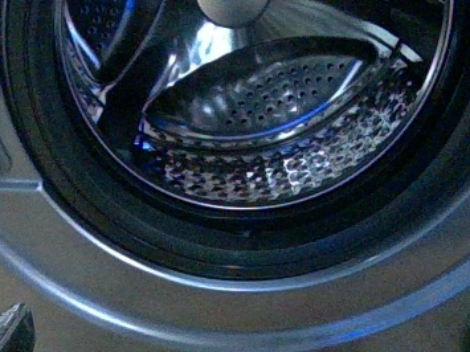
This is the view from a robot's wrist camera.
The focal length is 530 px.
If you stood beside the camera facing the same way as the lens, which side is the washing machine at <89, 131> on, left or right? Left
To bring the washing machine at <89, 131> to the middle of the view, should the image content be dragged right or left? Right
